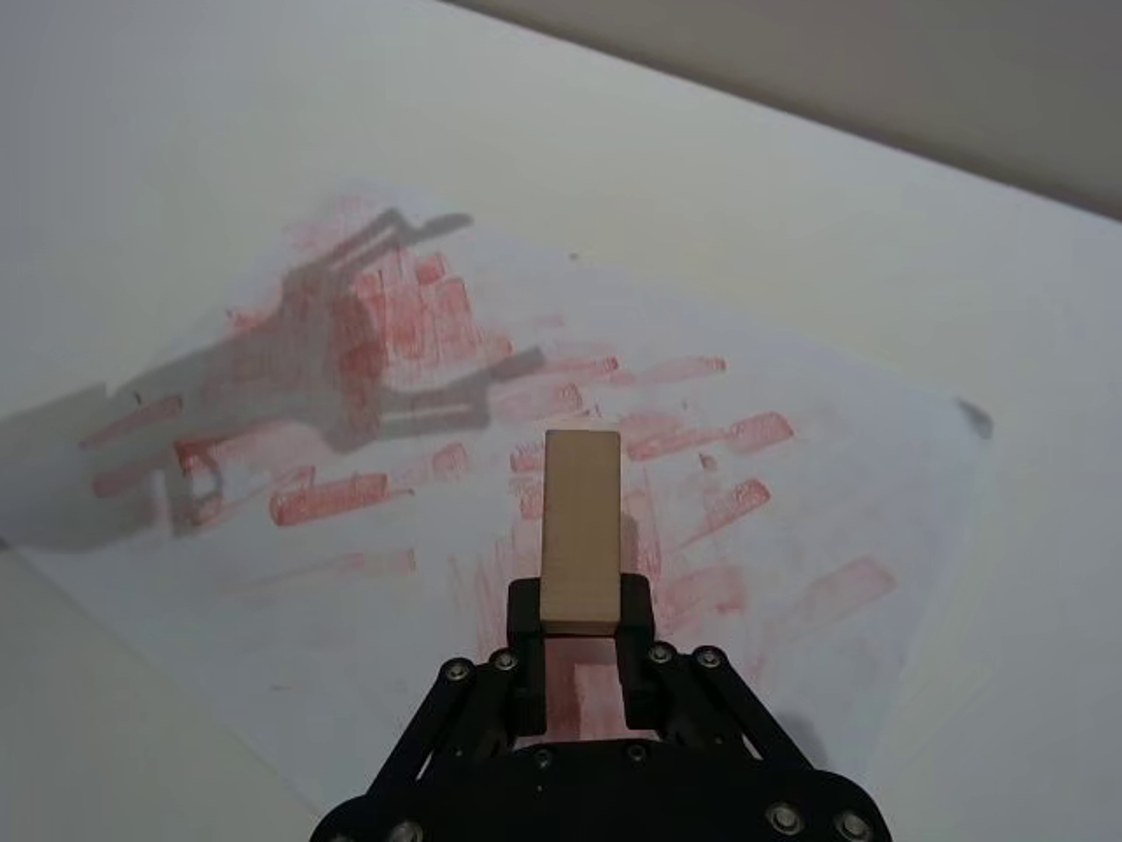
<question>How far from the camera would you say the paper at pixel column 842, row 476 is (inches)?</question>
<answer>~8.6 in</answer>
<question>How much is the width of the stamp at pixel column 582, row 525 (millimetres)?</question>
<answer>~19 mm</answer>
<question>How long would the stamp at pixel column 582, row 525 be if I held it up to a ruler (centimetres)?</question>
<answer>~4.9 cm</answer>
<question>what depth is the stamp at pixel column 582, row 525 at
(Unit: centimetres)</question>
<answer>~16.4 cm</answer>
